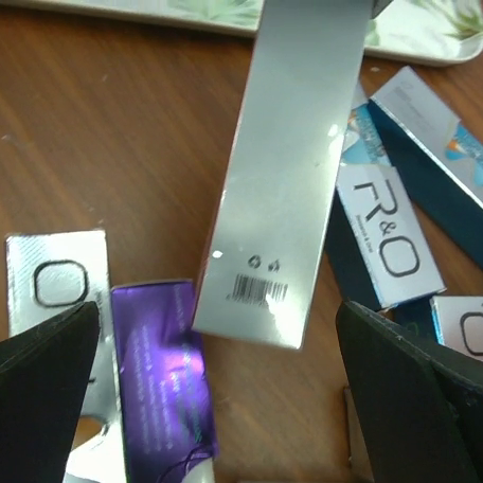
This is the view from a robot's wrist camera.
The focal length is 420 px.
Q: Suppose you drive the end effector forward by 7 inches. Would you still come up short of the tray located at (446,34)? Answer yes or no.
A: Yes
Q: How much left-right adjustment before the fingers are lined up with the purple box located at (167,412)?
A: 0.9 inches left
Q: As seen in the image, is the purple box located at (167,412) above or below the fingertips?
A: Below
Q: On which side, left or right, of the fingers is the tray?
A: Right
